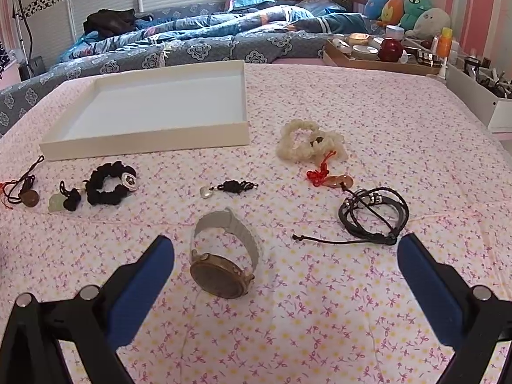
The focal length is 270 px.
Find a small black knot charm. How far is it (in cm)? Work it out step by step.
Location: (230, 186)
Edges: (216, 187), (257, 187)
Size in pixels = 257 - 216 = 41 px
True size ≈ 4.4 cm
Depth = focal length · true size / size in pixels = 270 · 4.4 / 41 = 29.0 cm
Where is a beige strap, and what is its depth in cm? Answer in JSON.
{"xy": [218, 219], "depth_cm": 23.6}
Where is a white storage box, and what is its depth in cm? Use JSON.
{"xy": [191, 106], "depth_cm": 42.3}
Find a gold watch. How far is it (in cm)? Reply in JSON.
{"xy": [213, 273], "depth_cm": 17.6}
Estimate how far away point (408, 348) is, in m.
0.150
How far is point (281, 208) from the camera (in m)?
0.266
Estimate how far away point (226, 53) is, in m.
0.859
